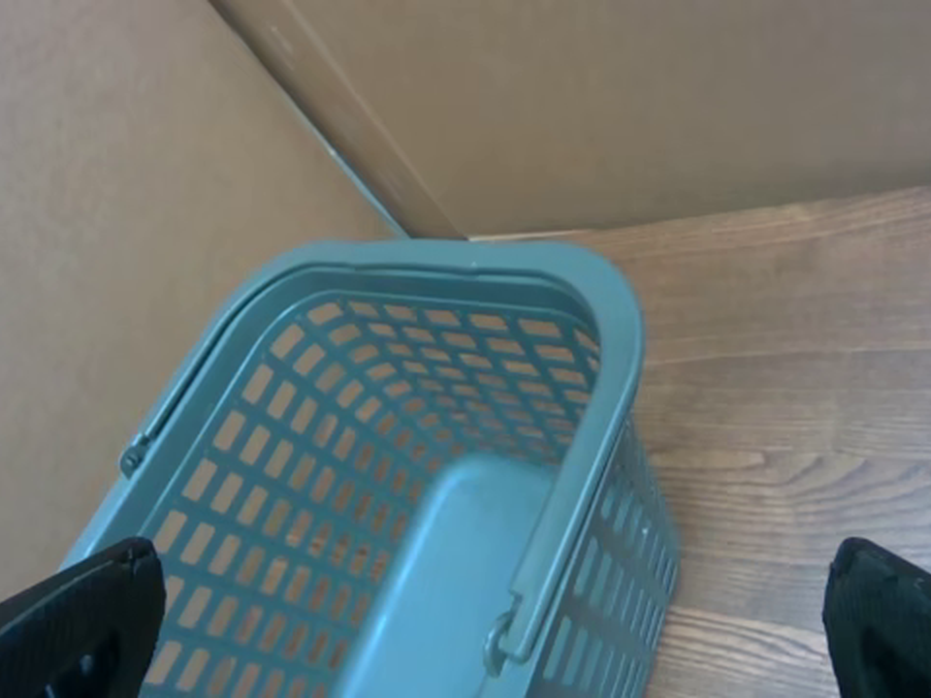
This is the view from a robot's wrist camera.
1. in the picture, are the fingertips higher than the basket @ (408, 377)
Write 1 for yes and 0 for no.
0.
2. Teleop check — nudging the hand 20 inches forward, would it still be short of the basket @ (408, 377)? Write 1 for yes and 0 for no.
0
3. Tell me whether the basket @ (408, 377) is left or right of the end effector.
The basket @ (408, 377)? left.
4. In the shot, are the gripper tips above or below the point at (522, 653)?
In the shot, the gripper tips are above the point at (522, 653).
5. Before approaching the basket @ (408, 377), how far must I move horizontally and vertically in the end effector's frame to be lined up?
Go 2.2 inches to the left and 6.3 inches down.
